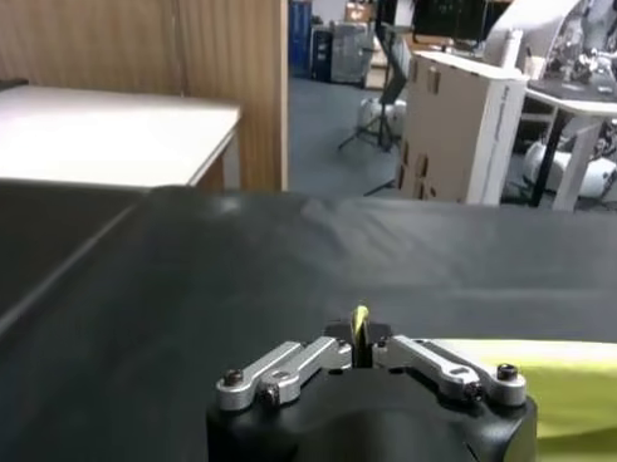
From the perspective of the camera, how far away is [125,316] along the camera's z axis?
0.333 metres

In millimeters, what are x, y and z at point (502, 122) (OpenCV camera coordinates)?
(528, -296, 1085)

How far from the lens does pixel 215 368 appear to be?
0.290m

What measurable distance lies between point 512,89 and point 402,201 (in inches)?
28.79

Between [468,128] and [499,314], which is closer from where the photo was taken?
[499,314]

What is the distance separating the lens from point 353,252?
0.424 meters

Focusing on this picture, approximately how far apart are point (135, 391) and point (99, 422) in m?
0.026

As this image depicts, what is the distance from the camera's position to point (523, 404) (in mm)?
144

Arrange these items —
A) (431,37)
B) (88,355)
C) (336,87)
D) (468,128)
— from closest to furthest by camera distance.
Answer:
(88,355) < (468,128) < (431,37) < (336,87)

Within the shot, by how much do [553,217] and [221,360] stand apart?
0.454m

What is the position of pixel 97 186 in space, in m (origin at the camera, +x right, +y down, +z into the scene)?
(-0.269, -0.057, 0.549)

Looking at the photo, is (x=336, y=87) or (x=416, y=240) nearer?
(x=416, y=240)

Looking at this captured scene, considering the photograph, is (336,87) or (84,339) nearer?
(84,339)

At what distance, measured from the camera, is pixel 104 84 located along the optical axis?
4.077 feet

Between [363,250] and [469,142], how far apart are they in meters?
0.882

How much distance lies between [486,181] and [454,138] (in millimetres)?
182

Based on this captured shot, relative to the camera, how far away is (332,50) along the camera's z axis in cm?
605.9

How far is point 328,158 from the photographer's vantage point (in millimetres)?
3150

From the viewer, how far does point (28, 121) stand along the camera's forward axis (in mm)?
816

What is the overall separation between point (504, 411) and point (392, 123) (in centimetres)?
375.8

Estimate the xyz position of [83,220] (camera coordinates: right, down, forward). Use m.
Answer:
(-0.244, -0.012, 0.469)

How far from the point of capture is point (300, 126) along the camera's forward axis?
3933 mm

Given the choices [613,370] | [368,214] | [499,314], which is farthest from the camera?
[368,214]
